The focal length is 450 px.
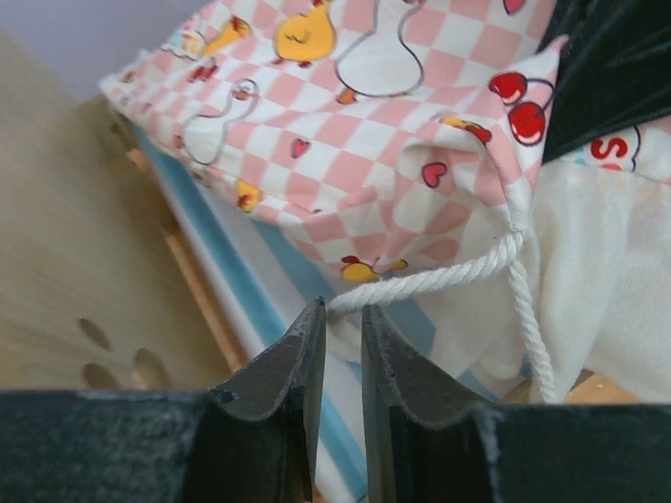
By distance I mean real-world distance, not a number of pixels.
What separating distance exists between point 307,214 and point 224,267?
0.428 feet

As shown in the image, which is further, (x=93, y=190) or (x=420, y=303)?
(x=93, y=190)

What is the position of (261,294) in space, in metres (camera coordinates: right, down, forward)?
(-0.047, 0.028, 0.294)

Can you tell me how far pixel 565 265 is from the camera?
151mm

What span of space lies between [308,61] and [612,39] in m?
0.138

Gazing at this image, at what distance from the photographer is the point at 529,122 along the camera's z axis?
128 mm

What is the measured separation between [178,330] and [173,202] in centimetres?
10.5

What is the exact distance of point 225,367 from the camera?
12.48 inches

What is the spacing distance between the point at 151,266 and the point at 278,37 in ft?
0.521

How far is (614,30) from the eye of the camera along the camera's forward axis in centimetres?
12.4

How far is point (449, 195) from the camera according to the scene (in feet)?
0.479

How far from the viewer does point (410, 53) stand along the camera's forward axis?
19.7 cm

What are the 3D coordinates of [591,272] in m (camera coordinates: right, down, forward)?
(0.088, 0.007, 0.152)

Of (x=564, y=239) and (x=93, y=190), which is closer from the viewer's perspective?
(x=564, y=239)

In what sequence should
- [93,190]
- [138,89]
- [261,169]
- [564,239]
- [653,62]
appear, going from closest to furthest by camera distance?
[653,62] → [564,239] → [261,169] → [93,190] → [138,89]

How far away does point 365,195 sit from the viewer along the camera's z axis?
0.174 metres

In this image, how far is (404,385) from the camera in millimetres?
80
